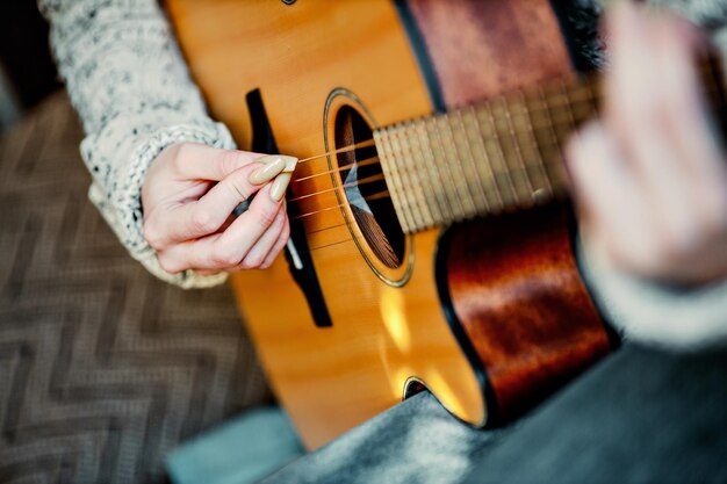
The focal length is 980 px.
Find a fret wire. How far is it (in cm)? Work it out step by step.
Pixel: (519, 157)
Endpoints: (506, 102), (530, 203)
Size in pixels = √((530 - 506)² + (203 - 102)²) = 104 px
True size ≈ 5.3 cm
Depth = focal length · true size / size in pixels = 980 · 5.3 / 104 = 49.9 cm
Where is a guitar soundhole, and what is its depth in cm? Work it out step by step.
Pixel: (368, 189)
Endpoints: (342, 107), (393, 267)
Size in pixels = √((393 - 342)² + (267 - 107)²) = 168 px
True size ≈ 10.3 cm
Depth = focal length · true size / size in pixels = 980 · 10.3 / 168 = 60.1 cm
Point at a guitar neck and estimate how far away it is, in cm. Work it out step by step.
Pixel: (483, 154)
Endpoints: (390, 192), (597, 108)
Size in pixels = √((597 - 390)² + (192 - 108)²) = 223 px
True size ≈ 11.5 cm
Depth = focal length · true size / size in pixels = 980 · 11.5 / 223 = 50.5 cm
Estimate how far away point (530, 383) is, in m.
0.572
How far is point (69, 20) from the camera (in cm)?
66.9
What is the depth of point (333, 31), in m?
0.581
